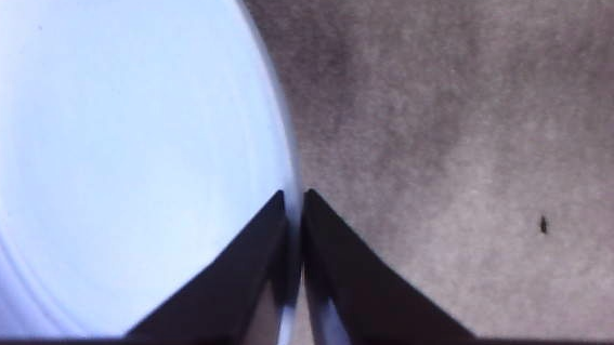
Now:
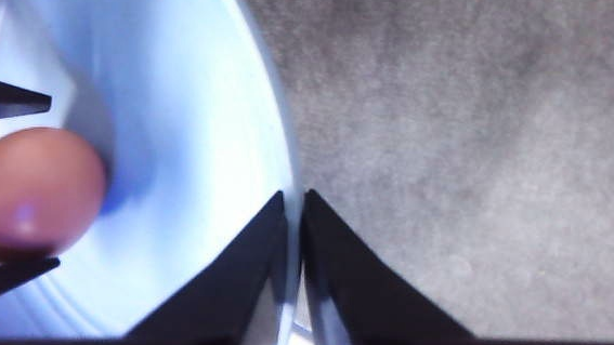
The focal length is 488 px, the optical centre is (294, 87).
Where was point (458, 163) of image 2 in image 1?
hidden
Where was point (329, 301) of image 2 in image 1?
on the gripper
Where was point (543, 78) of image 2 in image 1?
[394, 180]
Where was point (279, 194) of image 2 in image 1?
on the gripper
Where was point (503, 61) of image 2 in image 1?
[361, 166]
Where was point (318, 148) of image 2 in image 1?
hidden
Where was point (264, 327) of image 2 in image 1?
on the gripper
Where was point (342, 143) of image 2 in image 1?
hidden
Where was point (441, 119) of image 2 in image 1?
hidden
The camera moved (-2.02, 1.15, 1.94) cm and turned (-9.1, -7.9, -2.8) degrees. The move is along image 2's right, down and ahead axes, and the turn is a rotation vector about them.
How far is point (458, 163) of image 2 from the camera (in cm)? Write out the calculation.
In image 1: hidden, so can't triangulate
Estimated depth ≈ 18.2 cm
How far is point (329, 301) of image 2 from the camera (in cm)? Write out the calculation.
In image 1: it moves with the camera, so can't triangulate
Estimated depth ≈ 7.9 cm
